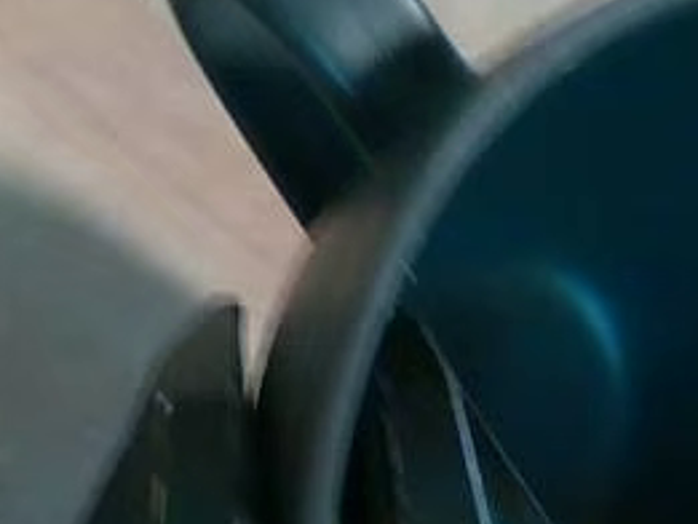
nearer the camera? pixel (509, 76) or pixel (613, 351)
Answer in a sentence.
Between pixel (509, 76) and pixel (613, 351), the one more in the foreground is pixel (509, 76).
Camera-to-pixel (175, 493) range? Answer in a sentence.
Pixel (175, 493) sits 6.4 cm from the camera.
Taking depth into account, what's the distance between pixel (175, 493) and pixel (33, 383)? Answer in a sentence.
Measured point to point, pixel (175, 493) and pixel (33, 383) are 10.3 cm apart.
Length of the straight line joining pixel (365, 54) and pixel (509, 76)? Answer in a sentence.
Taking depth into account, pixel (365, 54) and pixel (509, 76) are 1.2 cm apart.
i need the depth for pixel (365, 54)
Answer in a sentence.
The camera's distance to pixel (365, 54) comes out to 8.2 cm.
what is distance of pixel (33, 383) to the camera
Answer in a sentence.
The depth at pixel (33, 383) is 16.0 cm.
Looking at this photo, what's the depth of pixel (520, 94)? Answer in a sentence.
As far as I can tell, pixel (520, 94) is 7.6 cm from the camera.
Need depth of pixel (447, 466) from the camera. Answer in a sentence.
In camera coordinates, pixel (447, 466) has a depth of 6.8 cm.
